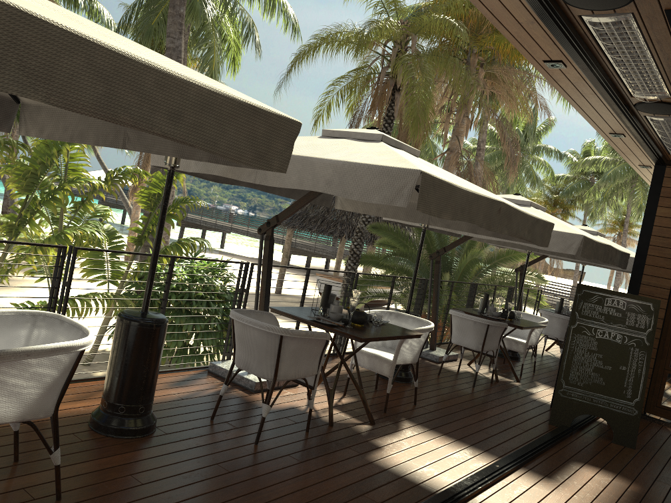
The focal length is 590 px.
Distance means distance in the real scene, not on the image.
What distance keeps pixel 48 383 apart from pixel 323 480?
1704 millimetres

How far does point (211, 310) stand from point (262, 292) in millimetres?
5724

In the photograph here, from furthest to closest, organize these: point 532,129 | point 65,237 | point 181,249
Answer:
point 532,129 → point 181,249 → point 65,237

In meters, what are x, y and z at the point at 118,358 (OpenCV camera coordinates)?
(-1.31, 0.64, 3.56)

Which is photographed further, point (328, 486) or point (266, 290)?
point (266, 290)

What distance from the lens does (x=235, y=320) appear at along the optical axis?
13.1 feet

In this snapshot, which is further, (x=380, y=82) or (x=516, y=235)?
(x=380, y=82)

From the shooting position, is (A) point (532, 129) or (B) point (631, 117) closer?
(B) point (631, 117)

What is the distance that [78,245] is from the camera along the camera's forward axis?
26.6 ft

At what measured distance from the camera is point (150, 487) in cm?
303

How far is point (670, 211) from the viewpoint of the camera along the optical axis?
6889mm

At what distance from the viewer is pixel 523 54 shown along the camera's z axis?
4.25 metres

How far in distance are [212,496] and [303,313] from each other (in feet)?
6.22

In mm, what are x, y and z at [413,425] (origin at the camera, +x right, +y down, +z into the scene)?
(644, 1433, 4887)

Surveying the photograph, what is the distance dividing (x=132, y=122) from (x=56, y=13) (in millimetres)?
486

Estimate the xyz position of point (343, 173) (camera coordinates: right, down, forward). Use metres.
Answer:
(0.04, -0.45, 3.41)

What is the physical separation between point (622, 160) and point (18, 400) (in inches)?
1918

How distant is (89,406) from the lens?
3.92 metres

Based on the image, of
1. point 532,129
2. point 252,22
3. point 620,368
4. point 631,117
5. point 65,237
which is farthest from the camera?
point 252,22

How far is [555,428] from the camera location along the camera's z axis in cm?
552

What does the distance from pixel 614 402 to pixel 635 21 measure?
3.69 meters

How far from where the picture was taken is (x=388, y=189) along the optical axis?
3.22 metres

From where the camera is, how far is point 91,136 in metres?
3.20
